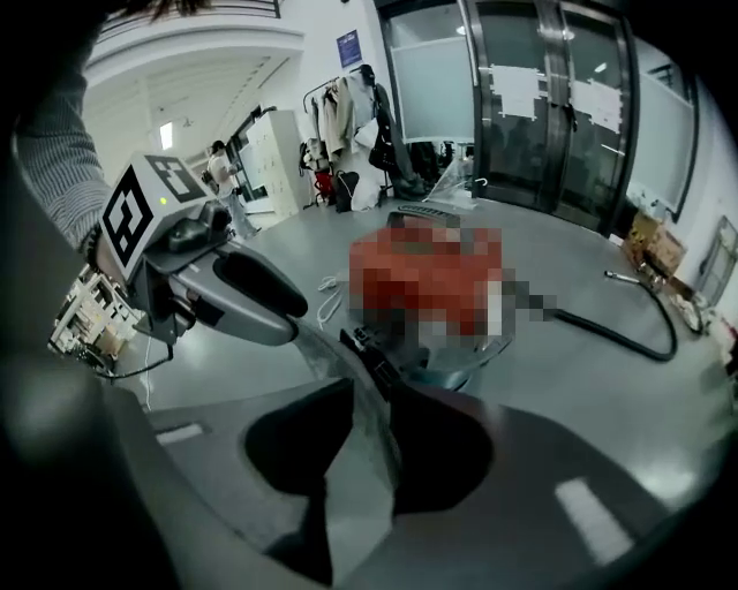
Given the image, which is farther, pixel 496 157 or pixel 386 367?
pixel 496 157

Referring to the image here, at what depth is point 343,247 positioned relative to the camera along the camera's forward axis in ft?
3.99

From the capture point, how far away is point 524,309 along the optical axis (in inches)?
24.07

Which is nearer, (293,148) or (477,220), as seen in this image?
(477,220)

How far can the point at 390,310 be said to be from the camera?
0.674 ft

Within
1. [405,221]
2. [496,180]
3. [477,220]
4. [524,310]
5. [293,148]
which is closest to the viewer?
[405,221]

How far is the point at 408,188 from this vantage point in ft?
5.72

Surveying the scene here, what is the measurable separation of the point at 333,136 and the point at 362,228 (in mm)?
1184

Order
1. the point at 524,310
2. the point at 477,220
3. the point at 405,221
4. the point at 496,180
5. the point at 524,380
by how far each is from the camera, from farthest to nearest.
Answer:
the point at 496,180 > the point at 477,220 > the point at 524,310 > the point at 524,380 > the point at 405,221

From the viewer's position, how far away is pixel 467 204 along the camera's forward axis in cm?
150.3

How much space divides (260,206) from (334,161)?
442.7 cm

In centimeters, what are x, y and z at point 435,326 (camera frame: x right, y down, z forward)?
(7.6, 3.6, 19.4)

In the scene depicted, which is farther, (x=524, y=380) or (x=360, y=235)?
(x=360, y=235)

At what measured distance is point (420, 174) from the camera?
2.14 meters

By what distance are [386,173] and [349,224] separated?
885 mm

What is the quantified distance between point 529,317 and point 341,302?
84.1cm

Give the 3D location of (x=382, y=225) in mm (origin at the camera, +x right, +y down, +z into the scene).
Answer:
(103, -604, 1412)

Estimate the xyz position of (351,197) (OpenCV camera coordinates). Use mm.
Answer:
(-213, -1105, 1785)

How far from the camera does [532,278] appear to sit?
2.394 ft

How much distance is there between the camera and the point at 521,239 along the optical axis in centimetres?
101.4

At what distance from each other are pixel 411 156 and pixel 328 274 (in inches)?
88.68

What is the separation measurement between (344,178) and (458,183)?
1215 mm

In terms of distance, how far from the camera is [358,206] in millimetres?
1819
